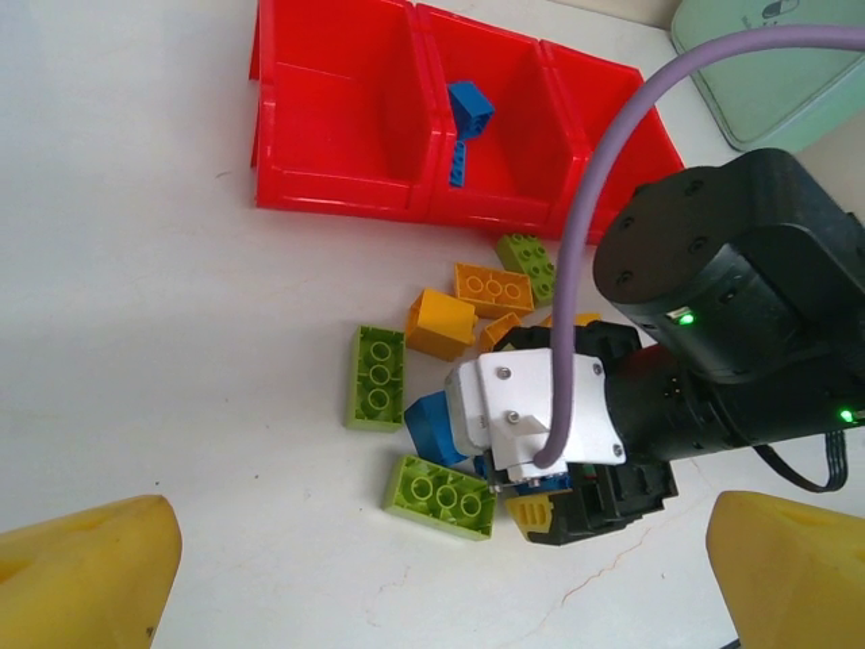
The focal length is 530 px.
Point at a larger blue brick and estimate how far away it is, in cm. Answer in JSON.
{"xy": [427, 419], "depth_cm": 32.0}
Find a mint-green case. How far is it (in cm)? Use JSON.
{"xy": [781, 98], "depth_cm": 63.6}
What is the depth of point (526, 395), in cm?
23.6
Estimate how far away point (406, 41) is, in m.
0.41
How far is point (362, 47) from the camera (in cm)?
44.2
